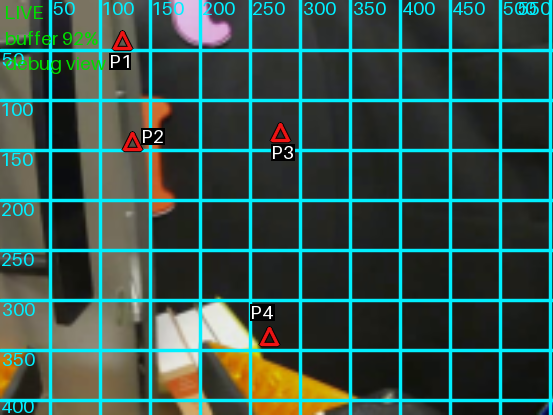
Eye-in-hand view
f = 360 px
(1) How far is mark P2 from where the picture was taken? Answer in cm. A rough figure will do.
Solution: 34
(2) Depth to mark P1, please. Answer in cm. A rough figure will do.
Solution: 32
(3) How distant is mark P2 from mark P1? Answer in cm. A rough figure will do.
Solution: 13
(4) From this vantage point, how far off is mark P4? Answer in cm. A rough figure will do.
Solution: 111
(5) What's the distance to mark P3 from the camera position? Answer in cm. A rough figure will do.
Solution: 104
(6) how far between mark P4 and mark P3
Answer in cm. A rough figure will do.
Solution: 72
